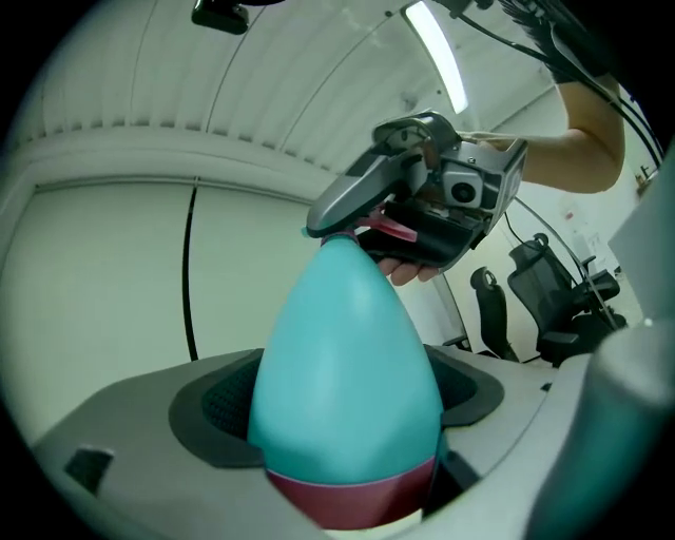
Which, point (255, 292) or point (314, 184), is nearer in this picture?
point (255, 292)

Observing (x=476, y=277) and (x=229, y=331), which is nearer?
(x=229, y=331)

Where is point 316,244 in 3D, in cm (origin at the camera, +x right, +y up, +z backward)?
(-25.5, 25.9, -156.4)

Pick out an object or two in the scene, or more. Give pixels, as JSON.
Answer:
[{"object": "teal spray bottle", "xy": [348, 369]}, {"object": "dark pink band", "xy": [354, 496]}]

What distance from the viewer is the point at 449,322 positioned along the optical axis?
2.113m

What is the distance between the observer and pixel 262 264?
111.0 cm

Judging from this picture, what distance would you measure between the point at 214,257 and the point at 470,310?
2.572 meters

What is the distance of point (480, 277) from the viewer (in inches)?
38.62

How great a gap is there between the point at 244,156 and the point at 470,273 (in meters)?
2.740

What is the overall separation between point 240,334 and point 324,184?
5.749ft

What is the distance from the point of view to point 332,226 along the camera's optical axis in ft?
0.337

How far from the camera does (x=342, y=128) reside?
1373 millimetres

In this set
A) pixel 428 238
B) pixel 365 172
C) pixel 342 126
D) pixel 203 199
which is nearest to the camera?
pixel 365 172

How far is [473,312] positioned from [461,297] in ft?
0.757

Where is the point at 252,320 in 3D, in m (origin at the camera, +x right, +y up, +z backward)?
(-0.564, -0.315, -0.899)

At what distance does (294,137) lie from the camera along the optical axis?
4.320 ft

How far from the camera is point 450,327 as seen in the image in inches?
82.11

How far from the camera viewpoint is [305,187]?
1.619m
